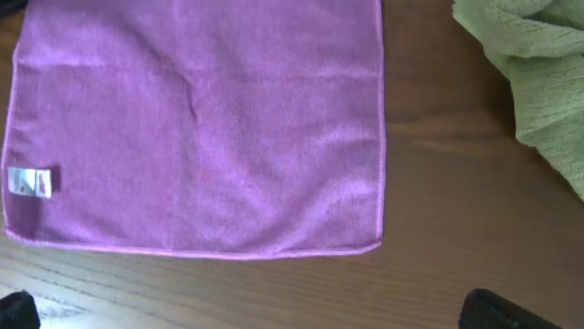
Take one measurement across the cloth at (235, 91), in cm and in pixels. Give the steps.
Actual span: about 29.4 cm
Endpoints: (12, 91), (381, 91)
Span in the image = 381 - 12 = 369 px
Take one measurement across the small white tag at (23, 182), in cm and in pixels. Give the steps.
Actual span: about 3.3 cm
Endpoints: (9, 181), (50, 184)
Span in the image = sqrt((50 - 9)^2 + (184 - 181)^2) = 41 px
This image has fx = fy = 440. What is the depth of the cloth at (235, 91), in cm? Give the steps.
Distance = focal length * actual span / span in the image = 440 * 29.4 / 369 = 35.1 cm
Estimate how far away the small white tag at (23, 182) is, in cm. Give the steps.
Distance = focal length * actual span / span in the image = 440 * 3.3 / 41 = 35.4 cm
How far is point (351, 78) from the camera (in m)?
0.35
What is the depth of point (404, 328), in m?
0.34
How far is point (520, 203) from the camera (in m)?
0.35
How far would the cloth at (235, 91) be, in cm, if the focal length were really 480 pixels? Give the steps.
Distance = focal length * actual span / span in the image = 480 * 29.4 / 369 = 38.2 cm
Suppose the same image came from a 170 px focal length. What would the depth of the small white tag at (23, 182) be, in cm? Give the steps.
Distance = focal length * actual span / span in the image = 170 * 3.3 / 41 = 13.7 cm
